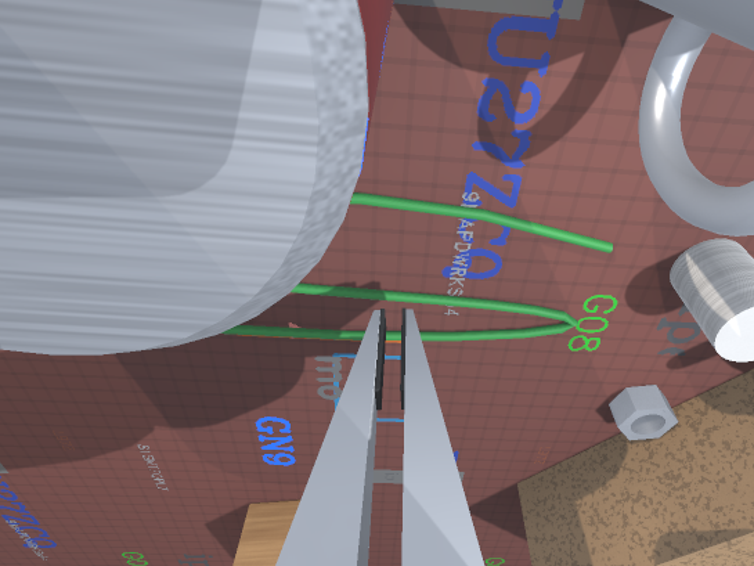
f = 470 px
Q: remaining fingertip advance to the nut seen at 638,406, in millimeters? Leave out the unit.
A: 14
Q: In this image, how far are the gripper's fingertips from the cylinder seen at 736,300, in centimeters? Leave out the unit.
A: 11.9
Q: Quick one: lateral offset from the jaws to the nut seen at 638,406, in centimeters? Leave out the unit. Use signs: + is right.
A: +11.6
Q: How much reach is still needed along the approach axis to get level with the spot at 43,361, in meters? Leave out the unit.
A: 0.025
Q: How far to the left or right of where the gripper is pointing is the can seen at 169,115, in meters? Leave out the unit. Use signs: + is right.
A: -0.013
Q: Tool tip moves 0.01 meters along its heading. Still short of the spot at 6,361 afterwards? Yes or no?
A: Yes
